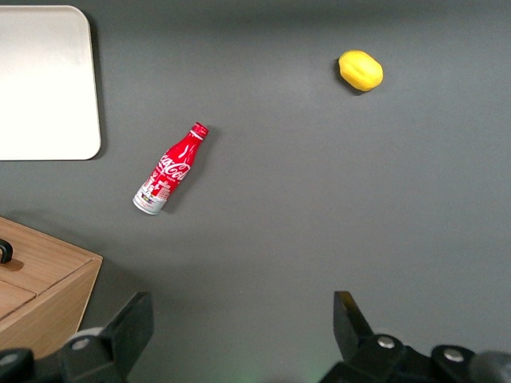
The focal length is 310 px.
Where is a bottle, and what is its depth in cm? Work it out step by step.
Position in the image: (174, 165)
Edge pixels: (142, 210), (202, 125)
Size in pixels = √((202 − 142)² + (210 − 125)²) = 104 px
True size ≈ 18.4 cm
Distance from the camera = focal length × true size ÷ size in pixels = 310 × 18.4 ÷ 104 = 54.8 cm
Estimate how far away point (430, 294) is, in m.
0.630
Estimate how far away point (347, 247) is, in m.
0.613
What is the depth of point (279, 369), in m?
0.653
